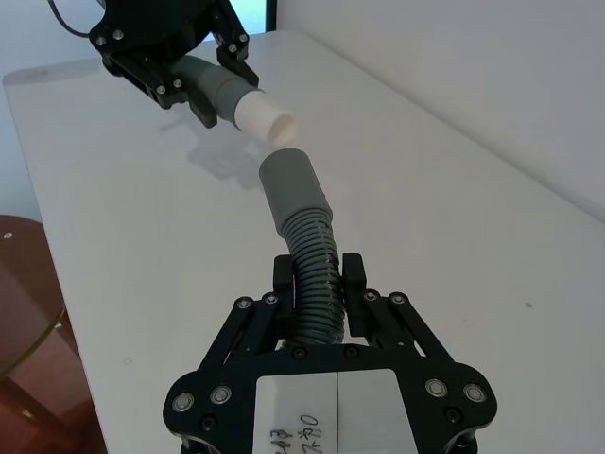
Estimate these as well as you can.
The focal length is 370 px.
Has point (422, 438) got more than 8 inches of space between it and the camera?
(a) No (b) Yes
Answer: (a)
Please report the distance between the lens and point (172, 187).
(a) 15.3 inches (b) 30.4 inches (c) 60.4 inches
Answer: (a)
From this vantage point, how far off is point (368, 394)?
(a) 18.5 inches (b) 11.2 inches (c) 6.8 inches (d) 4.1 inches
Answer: (d)
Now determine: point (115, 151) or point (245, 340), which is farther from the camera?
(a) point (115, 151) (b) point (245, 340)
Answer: (a)
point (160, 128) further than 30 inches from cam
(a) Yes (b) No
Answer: (b)
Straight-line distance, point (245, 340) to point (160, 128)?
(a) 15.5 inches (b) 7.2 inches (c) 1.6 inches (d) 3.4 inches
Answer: (a)
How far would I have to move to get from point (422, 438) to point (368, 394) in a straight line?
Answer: 0.7 inches
